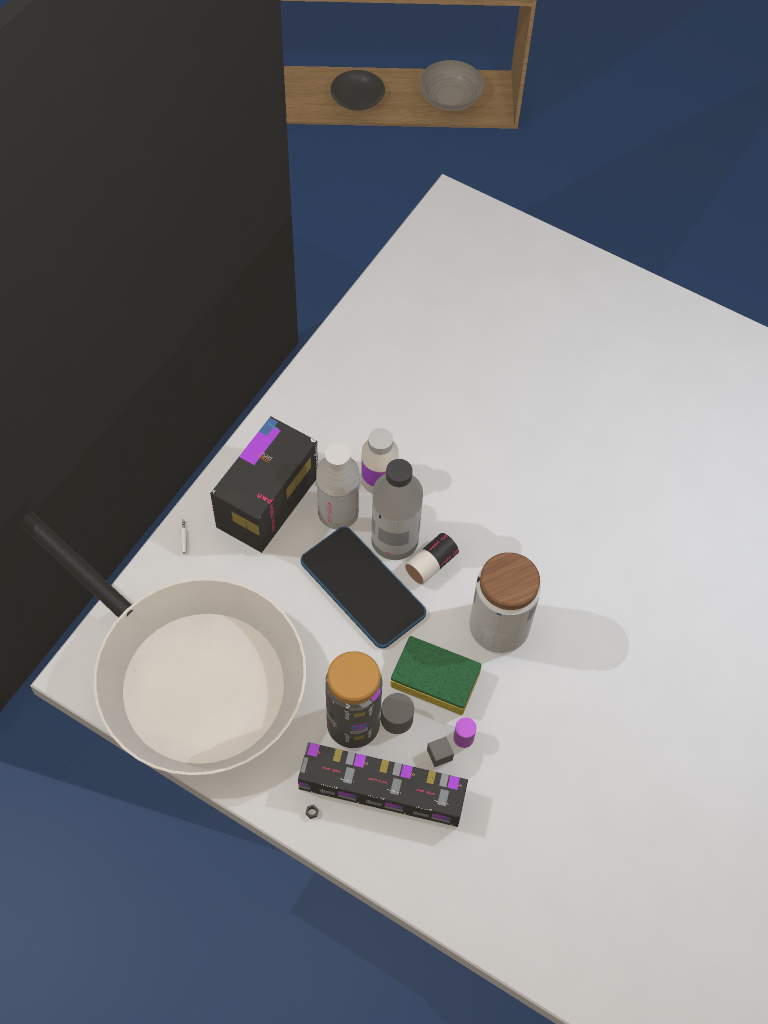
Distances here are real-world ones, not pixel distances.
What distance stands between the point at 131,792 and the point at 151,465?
538 millimetres

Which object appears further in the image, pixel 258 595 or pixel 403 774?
pixel 258 595

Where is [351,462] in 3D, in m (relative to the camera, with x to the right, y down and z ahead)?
(-0.038, -0.058, 1.588)

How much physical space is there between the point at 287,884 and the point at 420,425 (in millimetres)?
788

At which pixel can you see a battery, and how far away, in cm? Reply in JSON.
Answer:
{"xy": [431, 558], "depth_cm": 162.1}

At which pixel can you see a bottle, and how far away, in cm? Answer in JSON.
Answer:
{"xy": [396, 511], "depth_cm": 155.2}

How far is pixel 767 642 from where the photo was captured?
1.61 metres

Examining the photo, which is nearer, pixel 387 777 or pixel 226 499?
pixel 387 777

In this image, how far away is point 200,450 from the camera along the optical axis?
2421 mm

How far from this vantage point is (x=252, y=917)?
6.750 ft

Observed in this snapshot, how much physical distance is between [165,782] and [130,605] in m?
0.67

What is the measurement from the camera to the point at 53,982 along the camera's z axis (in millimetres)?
2004

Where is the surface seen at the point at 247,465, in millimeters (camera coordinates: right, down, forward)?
(-164, -56, 1616)

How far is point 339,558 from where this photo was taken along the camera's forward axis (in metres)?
1.65

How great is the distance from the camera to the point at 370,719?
4.812 feet

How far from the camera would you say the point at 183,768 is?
1486mm

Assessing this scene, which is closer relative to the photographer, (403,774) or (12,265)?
(403,774)

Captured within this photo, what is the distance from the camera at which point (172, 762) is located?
4.938ft

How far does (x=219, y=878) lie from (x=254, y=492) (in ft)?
2.53
